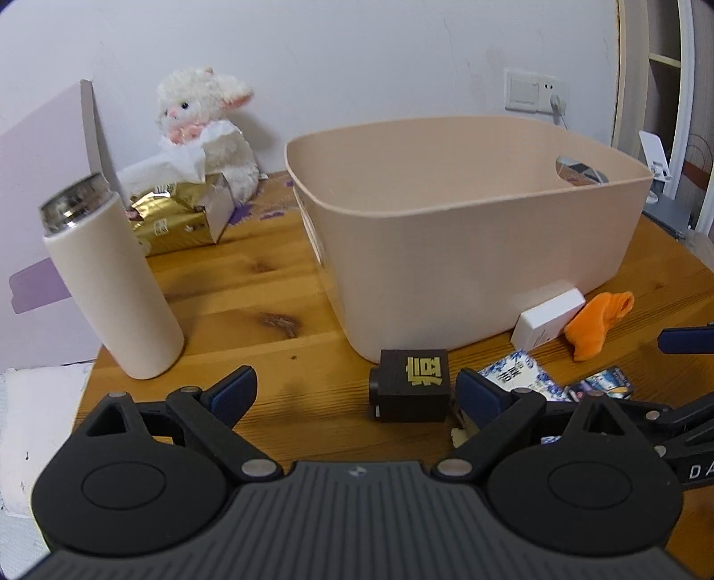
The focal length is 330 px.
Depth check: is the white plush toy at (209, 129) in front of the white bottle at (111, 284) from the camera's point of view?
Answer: no
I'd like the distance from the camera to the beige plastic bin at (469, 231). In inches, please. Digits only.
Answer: 5.5
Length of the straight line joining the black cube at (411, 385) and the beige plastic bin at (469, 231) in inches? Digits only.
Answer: 3.2
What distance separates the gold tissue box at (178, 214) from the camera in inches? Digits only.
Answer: 13.3
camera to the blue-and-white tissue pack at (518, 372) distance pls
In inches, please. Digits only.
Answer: 6.7
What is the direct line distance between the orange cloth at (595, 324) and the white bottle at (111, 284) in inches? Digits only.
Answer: 12.2
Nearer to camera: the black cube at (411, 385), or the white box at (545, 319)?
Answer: black cube
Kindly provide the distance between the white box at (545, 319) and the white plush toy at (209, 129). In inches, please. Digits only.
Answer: 17.0
